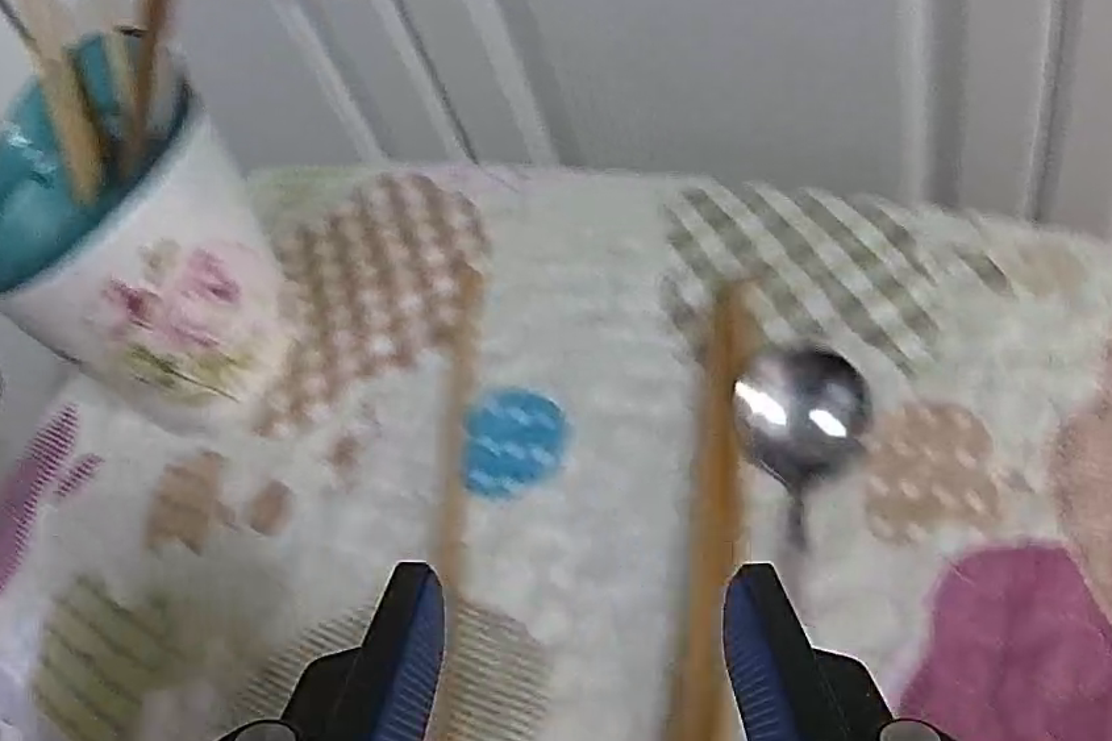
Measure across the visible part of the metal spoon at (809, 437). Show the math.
Real size: about 4.1 cm
Edge pixels: (753, 464), (873, 408)
Apparent size = sqrt((873 - 753)^2 + (464 - 408)^2) = 132 px
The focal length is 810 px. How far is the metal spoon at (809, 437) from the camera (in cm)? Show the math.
Depth = focal length * real size / apparent size = 810 * 4.1 / 132 = 25.2 cm
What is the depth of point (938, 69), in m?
0.447
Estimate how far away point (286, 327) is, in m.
0.329
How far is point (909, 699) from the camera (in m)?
0.191
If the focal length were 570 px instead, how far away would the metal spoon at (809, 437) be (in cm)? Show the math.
Depth = focal length * real size / apparent size = 570 * 4.1 / 132 = 17.7 cm
